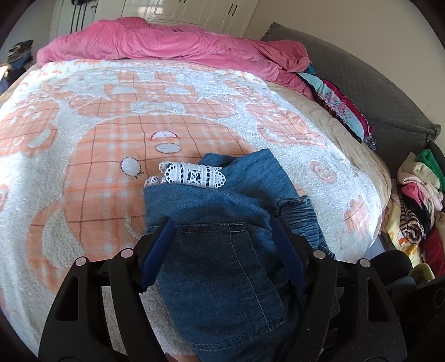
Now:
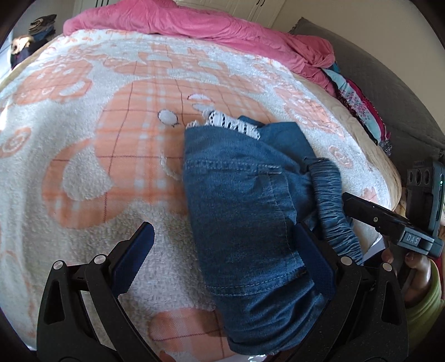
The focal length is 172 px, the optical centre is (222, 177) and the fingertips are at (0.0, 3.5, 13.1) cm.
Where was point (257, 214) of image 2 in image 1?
[217, 281]
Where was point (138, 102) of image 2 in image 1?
[101, 152]
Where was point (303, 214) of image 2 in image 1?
[272, 269]
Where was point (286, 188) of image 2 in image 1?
[250, 246]
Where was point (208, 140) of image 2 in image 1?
[164, 203]
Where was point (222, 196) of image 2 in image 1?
[183, 264]
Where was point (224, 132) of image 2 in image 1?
[180, 191]
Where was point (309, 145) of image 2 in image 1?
[285, 173]
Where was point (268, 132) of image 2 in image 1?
[236, 170]
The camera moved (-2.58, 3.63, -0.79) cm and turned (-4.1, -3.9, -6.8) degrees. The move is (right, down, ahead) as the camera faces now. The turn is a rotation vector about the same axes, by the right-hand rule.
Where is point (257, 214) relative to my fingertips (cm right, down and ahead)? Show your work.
Same point in image 1: (217, 281)
Lens distortion: too large to triangulate
Depth ~ 11.0 cm
Right of the camera = (x - centre x) * depth / focal length = (257 - 222) * 11.0 / 172 = 2.2 cm
Down from the camera = (y - centre y) * depth / focal length = (214 - 177) * 11.0 / 172 = 2.4 cm
Offset = (right, down, depth) - fingertips = (2.2, 2.4, 11.0) - (0.0, 3.5, 13.1) = (2.2, -1.1, -2.1) cm
Between the fingers? maybe
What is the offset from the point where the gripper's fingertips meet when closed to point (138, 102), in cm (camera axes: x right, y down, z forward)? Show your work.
Same point in image 1: (101, 152)
Lens distortion: too large to triangulate
Depth ~ 19.0 cm
Right of the camera ~ -11.1 cm
Down from the camera ~ -9.8 cm
Offset = (right, down, depth) - fingertips = (-11.1, -9.8, 19.0) - (0.0, 3.5, 13.1) = (-11.1, -13.3, 5.9) cm
Between the fingers? no
